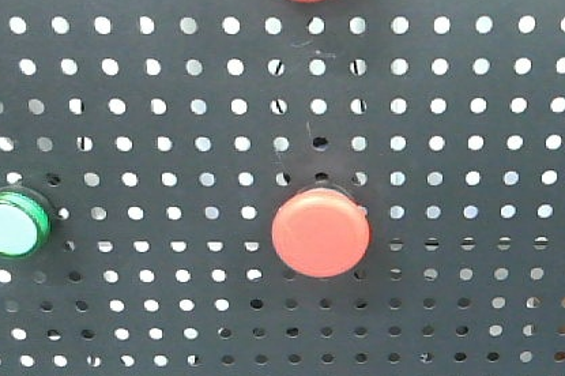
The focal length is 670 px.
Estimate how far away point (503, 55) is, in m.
0.256
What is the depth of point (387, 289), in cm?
30.3
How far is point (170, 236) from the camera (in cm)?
28.9
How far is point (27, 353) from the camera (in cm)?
31.8
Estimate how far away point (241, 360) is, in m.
0.319
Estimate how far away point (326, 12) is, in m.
0.249
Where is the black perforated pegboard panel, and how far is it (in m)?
(127, 105), 0.263 m
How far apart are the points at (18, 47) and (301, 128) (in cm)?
11.1
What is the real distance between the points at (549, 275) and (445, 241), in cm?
5.1
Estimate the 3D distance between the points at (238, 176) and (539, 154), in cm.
12.4
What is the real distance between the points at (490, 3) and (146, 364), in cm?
22.6
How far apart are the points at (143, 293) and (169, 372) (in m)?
0.046
